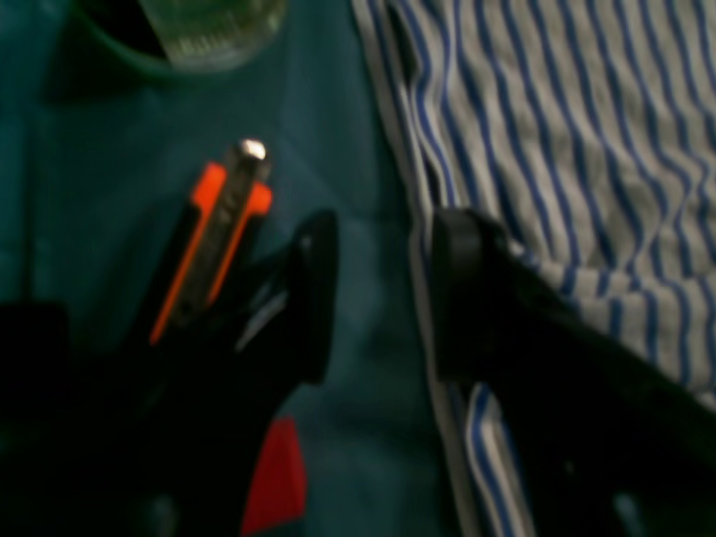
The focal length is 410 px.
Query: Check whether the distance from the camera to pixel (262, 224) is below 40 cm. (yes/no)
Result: Yes.
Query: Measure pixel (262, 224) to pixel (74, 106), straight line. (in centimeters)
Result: 10.2 cm.
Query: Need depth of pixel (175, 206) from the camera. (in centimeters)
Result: 19.9 cm.
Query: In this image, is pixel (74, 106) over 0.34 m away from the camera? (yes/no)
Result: No.
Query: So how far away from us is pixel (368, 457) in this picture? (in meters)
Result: 0.191 m.
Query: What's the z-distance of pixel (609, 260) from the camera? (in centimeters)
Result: 20.7 cm.
